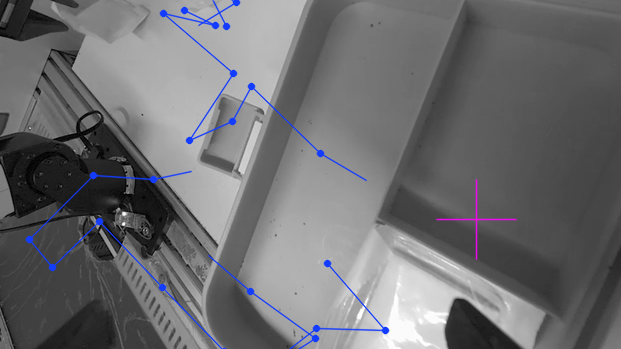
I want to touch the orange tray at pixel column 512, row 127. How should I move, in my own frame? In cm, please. 11.1cm right / 1.9cm up / 7.9cm forward
